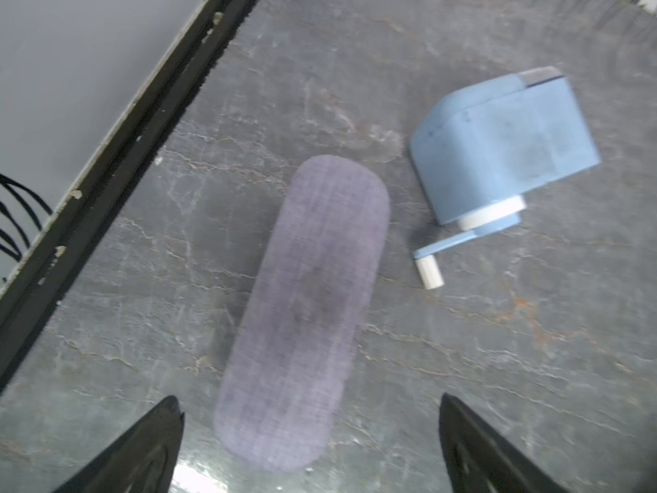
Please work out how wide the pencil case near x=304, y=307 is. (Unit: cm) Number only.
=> 5.8
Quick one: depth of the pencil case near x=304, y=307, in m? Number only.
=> 0.140
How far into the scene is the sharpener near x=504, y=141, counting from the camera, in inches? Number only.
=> 5.8
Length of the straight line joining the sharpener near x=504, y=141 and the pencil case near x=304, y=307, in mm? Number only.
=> 134
